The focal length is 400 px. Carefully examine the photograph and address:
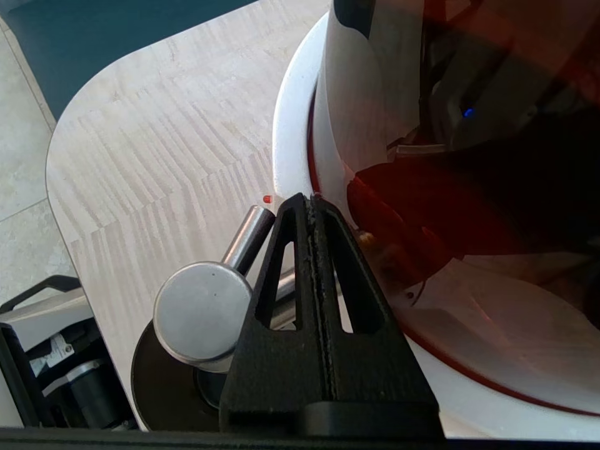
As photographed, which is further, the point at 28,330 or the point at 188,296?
the point at 28,330

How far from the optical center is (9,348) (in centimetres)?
44.2

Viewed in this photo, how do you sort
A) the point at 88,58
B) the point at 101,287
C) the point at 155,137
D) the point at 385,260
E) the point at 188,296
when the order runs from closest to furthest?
the point at 188,296
the point at 385,260
the point at 101,287
the point at 155,137
the point at 88,58

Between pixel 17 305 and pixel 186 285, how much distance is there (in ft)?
3.292

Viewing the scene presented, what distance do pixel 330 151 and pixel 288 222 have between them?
3.0 cm

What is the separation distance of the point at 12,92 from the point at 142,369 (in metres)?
1.475

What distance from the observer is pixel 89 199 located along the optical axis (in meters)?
0.379

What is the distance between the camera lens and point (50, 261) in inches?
41.93

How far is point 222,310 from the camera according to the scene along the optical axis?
92 millimetres

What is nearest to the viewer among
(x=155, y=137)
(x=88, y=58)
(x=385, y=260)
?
(x=385, y=260)

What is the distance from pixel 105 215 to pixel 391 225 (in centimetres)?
33.7

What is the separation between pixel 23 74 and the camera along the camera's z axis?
1.276 metres

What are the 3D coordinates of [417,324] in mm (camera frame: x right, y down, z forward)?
(35, 30, 124)

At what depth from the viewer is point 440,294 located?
0.378 feet

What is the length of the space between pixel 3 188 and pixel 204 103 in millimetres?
1070

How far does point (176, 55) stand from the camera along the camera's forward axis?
44.4 cm

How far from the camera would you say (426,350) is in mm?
128

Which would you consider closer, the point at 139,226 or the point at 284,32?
the point at 139,226

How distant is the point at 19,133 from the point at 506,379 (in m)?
1.478

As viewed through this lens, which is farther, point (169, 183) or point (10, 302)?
point (10, 302)

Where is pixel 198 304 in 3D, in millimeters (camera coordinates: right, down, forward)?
(-24, 19, 92)

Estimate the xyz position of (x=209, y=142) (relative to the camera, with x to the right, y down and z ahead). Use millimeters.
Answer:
(-93, -85, 405)

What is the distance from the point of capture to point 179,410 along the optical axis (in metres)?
0.179
